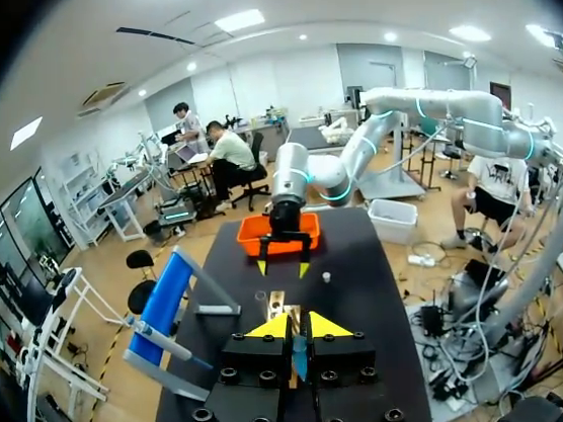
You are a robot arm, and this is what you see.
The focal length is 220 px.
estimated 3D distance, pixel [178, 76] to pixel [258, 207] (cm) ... 424
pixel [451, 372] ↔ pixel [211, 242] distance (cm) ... 241
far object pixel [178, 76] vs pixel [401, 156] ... pixel [178, 76]
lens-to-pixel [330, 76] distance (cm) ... 446
